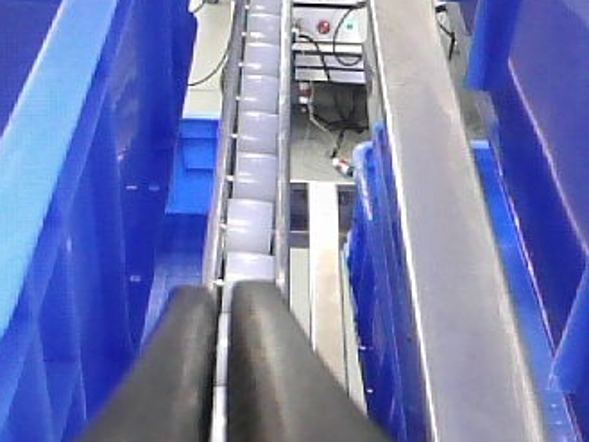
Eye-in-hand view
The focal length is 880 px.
what is distance of the steel divider rail at (409,144) to the camera
I need it in cm. Leave out the unit.
41
Next: depth of the roller rail at (260,90) minus depth of point (525,396). I need it in cm. Leave out the unit.
17
how much further back is point (366,38) compared to point (142,149)
I need it in cm. Leave out the unit.
20
How much more distant than point (111,231) is point (527,140), in cm? Leave out the unit.
12
Check whether point (507,52) lies at a greater depth than point (555,174). (yes/no)
Yes.
The roller rail at (260,90) to the steel divider rail at (409,144), how far, in cm? Leave out the unit.
10
